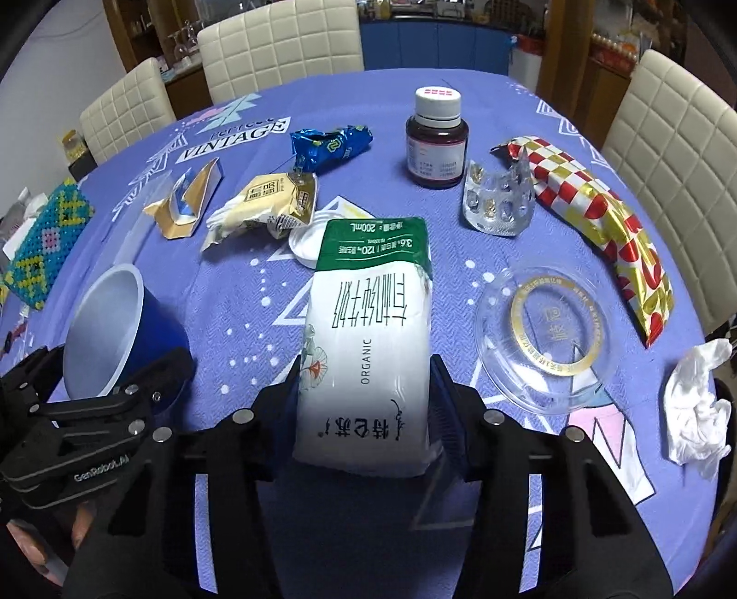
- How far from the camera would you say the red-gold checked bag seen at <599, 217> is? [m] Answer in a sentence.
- From the viewpoint of this photo, the red-gold checked bag seen at <599, 217> is 0.134 metres away.
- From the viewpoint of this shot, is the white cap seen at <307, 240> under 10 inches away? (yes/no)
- yes
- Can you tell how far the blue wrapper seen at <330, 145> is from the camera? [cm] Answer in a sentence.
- The distance between the lens and the blue wrapper seen at <330, 145> is 19.4 centimetres.
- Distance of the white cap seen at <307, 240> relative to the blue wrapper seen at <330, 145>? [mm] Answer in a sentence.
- A straight line from the blue wrapper seen at <330, 145> to the white cap seen at <307, 240> would be 83 millimetres long.
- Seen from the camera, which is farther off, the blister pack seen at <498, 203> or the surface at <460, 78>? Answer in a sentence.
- Out of the blister pack seen at <498, 203> and the surface at <460, 78>, the one further from the camera is the surface at <460, 78>.
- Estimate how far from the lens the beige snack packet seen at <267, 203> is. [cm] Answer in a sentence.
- The distance from the camera to the beige snack packet seen at <267, 203> is 15.0 centimetres.
